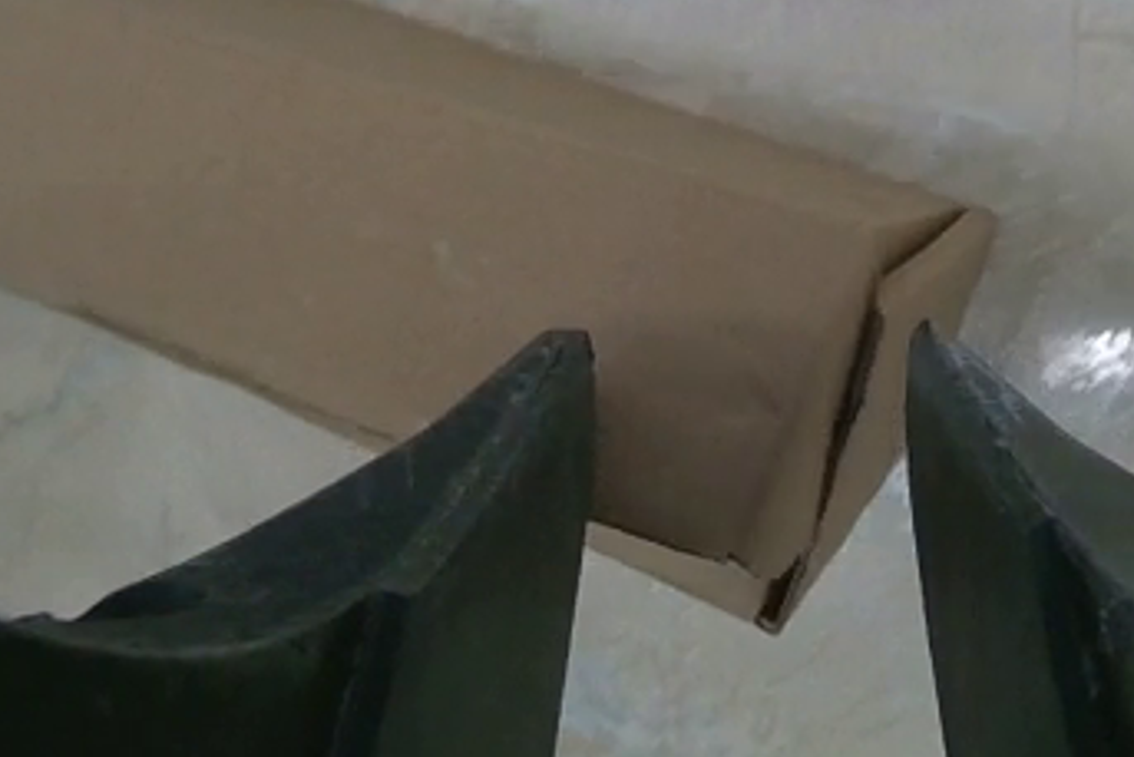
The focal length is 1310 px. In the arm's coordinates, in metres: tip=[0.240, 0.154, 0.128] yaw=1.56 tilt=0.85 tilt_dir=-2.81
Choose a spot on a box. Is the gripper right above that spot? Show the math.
Box: pixel (325, 199)
Going straight down, the gripper lands at: (813, 320)
Offset right in the image ≈ -0.073 m
Offset up in the image ≈ 0.014 m
Image right, in the arm's axes = (cos(yaw), sin(yaw)) = (cos(1.56), sin(1.56)) = (0.011, 1.000)
Image up, in the arm's axes = (-sin(yaw), cos(yaw)) = (-1.000, 0.011)
Move = offset right · image right + offset up · image up = -0.073 · (0.011, 1.000) + 0.014 · (-1.000, 0.011) = (-0.015, -0.073) m
Goal = tip + move = (0.240, 0.154) + (-0.015, -0.073) = (0.225, 0.081) m
Length of the move = √((-0.015)² + (-0.073)²) = 0.075 m
Lined up (within 0.02 m)? 0.075 ≥ 0.02, so no
